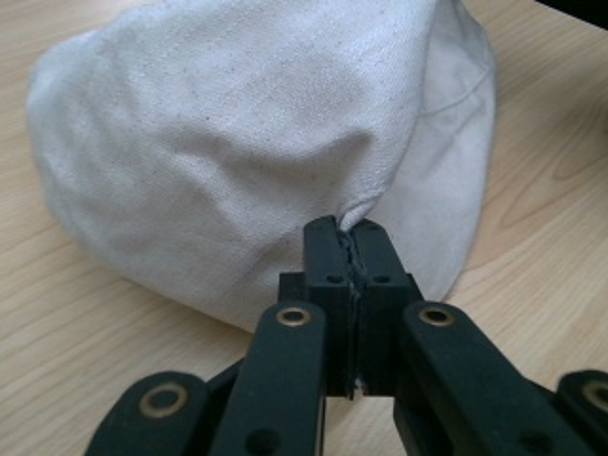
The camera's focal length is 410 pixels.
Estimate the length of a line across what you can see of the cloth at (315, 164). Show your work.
True size ≈ 18.8 cm
Edge pixels: (37, 164), (485, 164)
Size in the image = 485 - 37 = 448 px
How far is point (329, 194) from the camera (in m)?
0.11
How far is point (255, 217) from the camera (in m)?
0.11
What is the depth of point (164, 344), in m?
0.15
